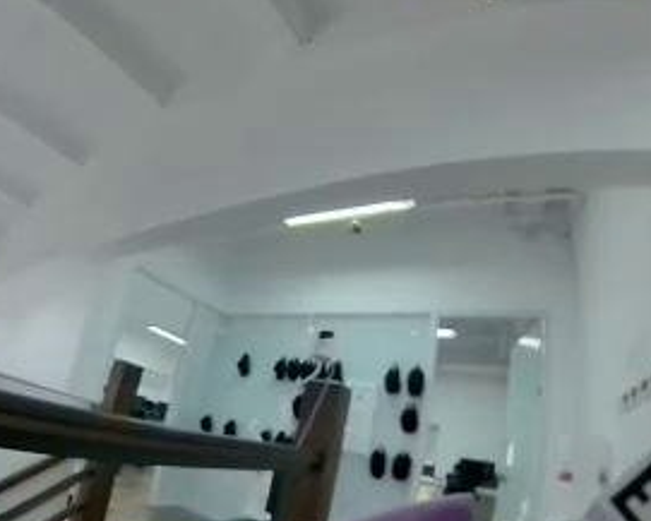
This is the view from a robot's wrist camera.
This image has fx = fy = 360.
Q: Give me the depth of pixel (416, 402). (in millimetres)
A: around 3231 millimetres
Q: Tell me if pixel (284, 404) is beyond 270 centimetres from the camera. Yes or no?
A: yes
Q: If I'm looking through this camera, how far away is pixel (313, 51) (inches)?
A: around 103.2 inches
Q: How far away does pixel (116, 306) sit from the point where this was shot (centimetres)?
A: around 324.2 centimetres
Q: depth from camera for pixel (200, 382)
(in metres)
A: around 4.071 metres
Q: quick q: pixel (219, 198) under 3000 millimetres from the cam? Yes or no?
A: yes
